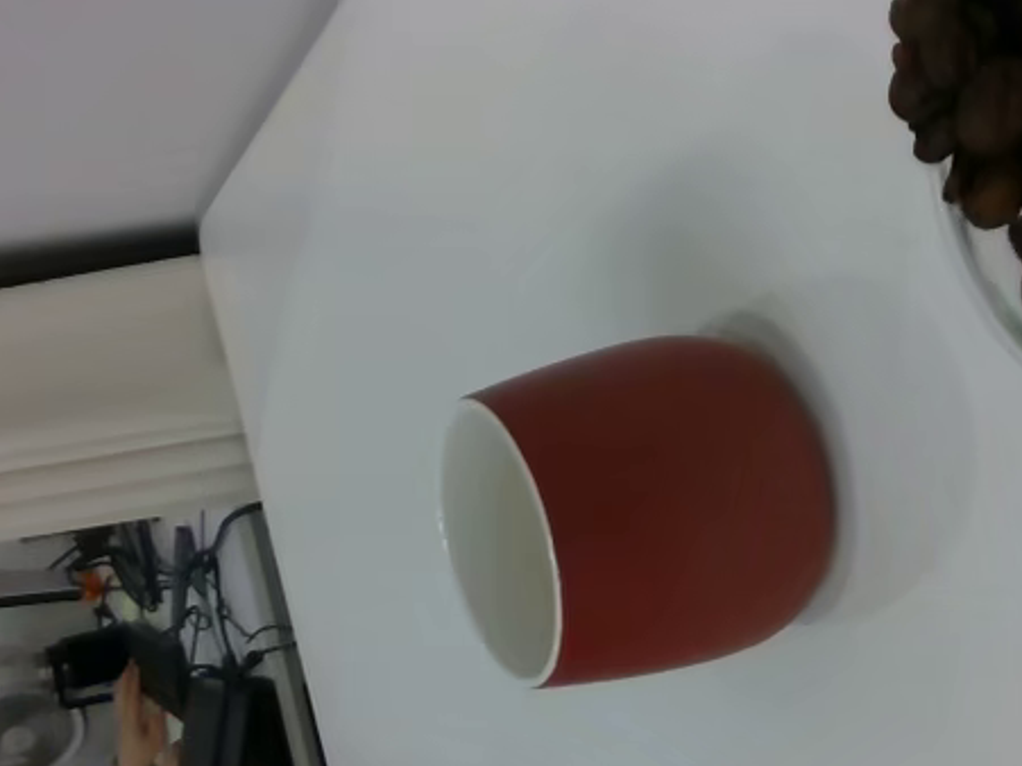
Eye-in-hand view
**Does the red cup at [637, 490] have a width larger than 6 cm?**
Yep.

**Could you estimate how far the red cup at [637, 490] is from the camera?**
It's about 33.8 cm away.

